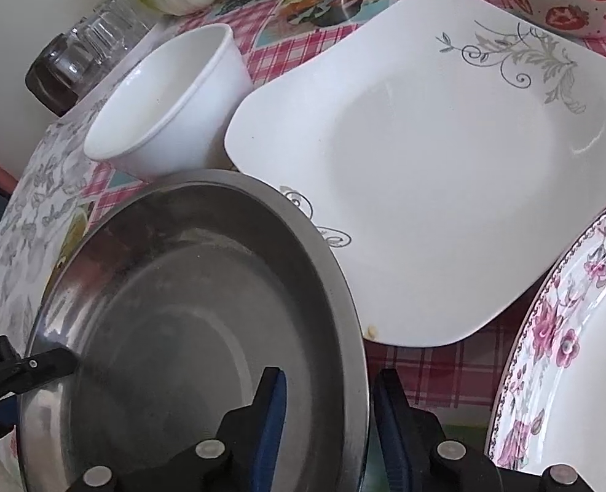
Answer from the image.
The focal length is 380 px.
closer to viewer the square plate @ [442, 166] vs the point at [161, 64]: square plate @ [442, 166]
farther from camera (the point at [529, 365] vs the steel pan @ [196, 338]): steel pan @ [196, 338]
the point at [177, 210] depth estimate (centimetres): 19.8
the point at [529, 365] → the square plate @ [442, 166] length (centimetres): 9.5
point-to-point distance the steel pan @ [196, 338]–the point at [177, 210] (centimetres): 7.0
